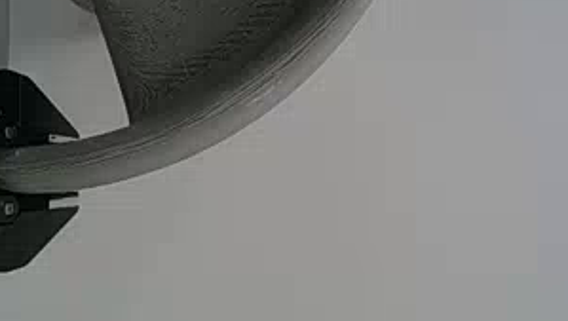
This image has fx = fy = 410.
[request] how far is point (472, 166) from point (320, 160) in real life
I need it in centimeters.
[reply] About 12.9 centimeters.
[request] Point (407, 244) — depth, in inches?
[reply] About 14.1 inches.
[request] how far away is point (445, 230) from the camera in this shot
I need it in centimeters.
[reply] About 36.1 centimeters.
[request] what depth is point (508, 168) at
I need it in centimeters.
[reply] About 36.5 centimeters.
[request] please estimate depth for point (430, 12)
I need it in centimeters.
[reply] About 35.7 centimeters.
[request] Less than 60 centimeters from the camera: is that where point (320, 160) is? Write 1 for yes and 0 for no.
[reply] 1
